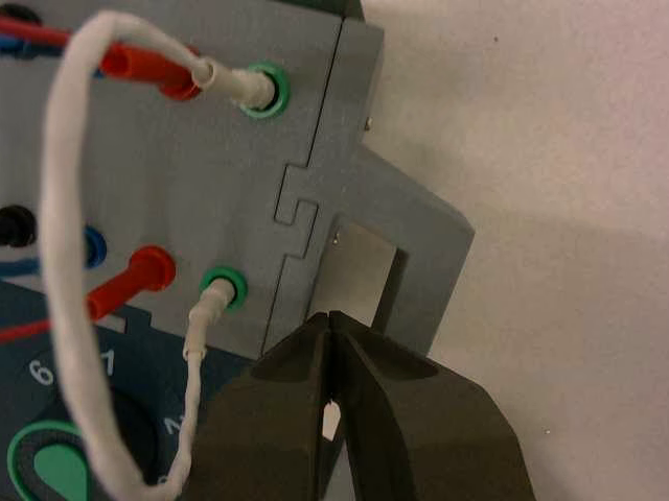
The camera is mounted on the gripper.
Q: delta depth the spot at (652, 435) vs the spot at (123, 409)?
A: approx. 7.4 cm
Q: How far into the scene is the spot at (563, 307), counting from the camera?
A: approx. 20.4 cm
Q: What's the camera's distance to the spot at (255, 101)?
A: approx. 10.2 cm
